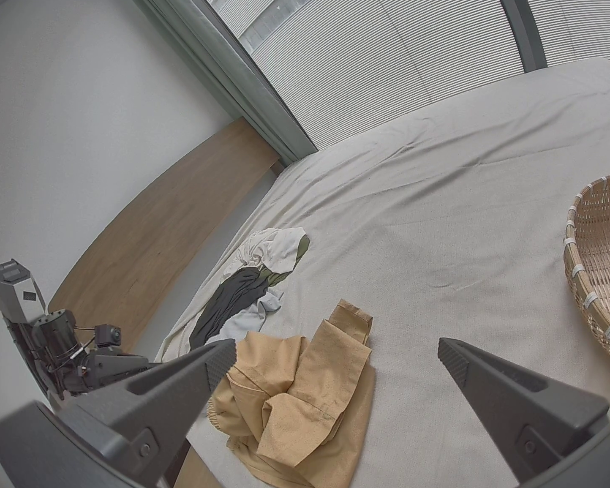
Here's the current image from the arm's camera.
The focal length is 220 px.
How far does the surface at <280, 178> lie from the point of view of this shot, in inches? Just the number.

54.7

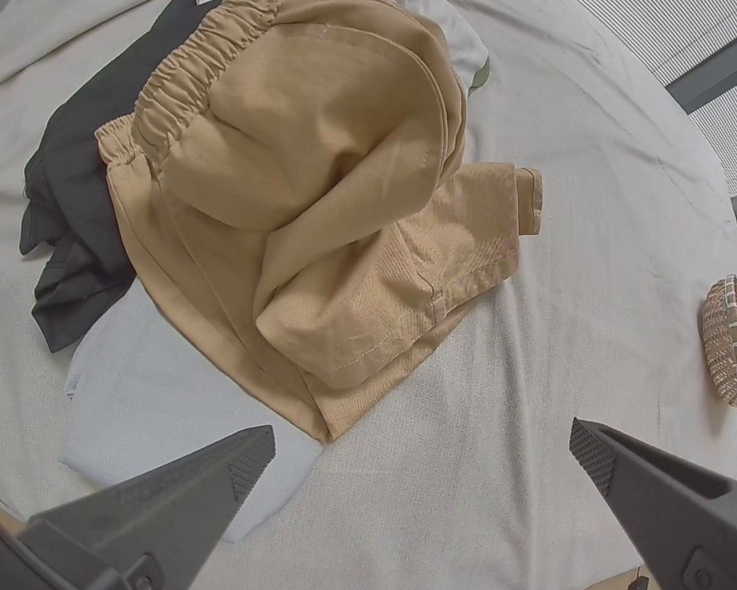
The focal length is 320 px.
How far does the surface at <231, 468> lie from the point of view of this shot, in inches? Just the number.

3.0

